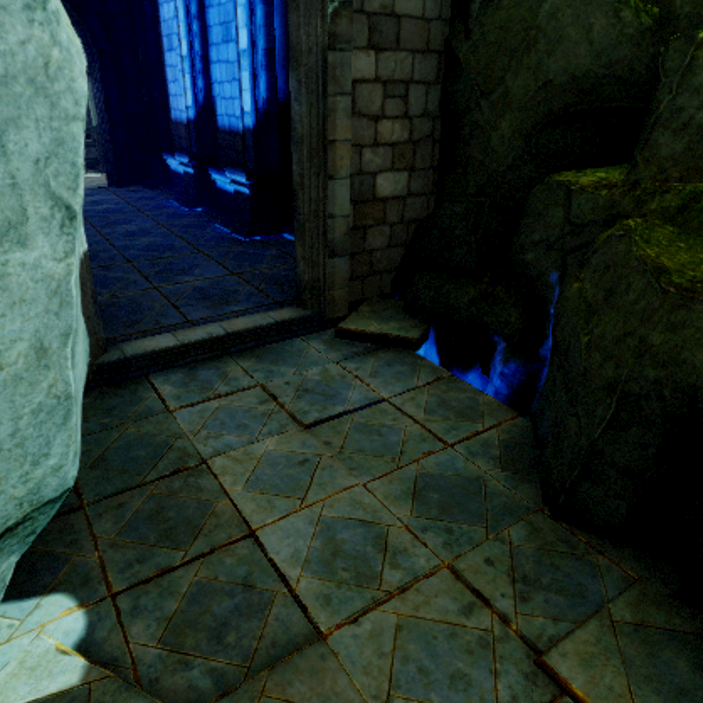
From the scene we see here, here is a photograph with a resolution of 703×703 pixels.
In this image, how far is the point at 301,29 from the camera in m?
5.48

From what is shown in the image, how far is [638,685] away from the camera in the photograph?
9.21 ft

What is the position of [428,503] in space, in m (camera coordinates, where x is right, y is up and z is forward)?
(0.56, -1.13, 4.05)

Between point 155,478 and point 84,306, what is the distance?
2092mm

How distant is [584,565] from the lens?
3.53 m

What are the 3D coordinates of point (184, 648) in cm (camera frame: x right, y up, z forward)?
(-93, -164, 299)

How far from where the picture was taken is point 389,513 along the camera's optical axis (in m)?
3.91

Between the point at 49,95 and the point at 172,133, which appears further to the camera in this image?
the point at 172,133

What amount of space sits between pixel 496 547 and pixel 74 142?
11.2 ft

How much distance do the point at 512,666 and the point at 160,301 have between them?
589cm

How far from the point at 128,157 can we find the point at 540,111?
42.1ft

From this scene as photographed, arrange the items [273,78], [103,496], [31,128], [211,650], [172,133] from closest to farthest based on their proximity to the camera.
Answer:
[31,128] → [211,650] → [103,496] → [273,78] → [172,133]

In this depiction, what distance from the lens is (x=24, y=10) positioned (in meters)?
2.08

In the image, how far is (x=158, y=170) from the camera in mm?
15021

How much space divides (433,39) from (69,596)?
6.56 meters

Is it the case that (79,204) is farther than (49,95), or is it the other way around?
(79,204)

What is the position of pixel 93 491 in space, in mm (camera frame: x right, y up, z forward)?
(-1951, -1054, 4041)

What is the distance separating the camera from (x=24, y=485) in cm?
260

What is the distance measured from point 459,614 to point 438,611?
0.13 m

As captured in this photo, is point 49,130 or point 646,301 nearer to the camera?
point 49,130

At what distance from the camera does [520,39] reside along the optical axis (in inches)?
226

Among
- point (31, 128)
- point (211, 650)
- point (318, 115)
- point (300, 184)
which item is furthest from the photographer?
point (300, 184)

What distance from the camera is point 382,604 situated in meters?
3.26
